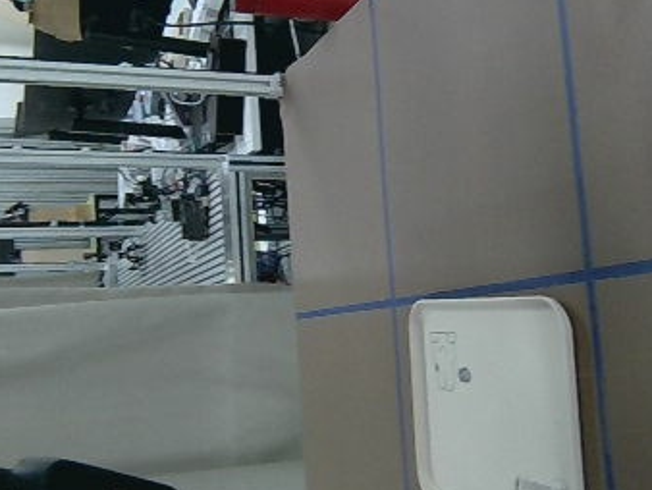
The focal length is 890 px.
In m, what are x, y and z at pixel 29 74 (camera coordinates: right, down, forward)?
(-0.433, -0.251, 1.342)

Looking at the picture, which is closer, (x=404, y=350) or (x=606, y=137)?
(x=606, y=137)

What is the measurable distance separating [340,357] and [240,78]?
0.490 meters

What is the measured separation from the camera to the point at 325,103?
130.3 cm

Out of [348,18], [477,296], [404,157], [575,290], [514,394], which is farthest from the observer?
[348,18]

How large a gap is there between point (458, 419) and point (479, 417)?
0.144 ft

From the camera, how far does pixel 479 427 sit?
2.926 ft

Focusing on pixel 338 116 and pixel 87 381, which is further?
pixel 87 381

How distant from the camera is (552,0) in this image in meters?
0.753

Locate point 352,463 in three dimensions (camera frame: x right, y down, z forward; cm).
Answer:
(3.7, 30.1, 123.7)

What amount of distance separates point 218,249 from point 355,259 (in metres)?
0.965

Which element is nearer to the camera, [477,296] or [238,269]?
[477,296]

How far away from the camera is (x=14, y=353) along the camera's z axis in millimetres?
1836

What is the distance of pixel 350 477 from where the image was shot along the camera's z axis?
1.246 meters

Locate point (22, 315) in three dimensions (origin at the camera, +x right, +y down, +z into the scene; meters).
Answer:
(-0.605, 0.140, 1.843)

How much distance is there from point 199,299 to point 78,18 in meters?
0.750

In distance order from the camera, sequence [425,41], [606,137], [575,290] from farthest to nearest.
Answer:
[425,41]
[575,290]
[606,137]

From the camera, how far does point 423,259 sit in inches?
39.72

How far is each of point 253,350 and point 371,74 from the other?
99.1 cm

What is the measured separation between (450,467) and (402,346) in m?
0.169

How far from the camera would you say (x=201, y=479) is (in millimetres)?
1918

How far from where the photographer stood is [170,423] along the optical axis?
1.924 meters

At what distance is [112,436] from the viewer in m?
1.887
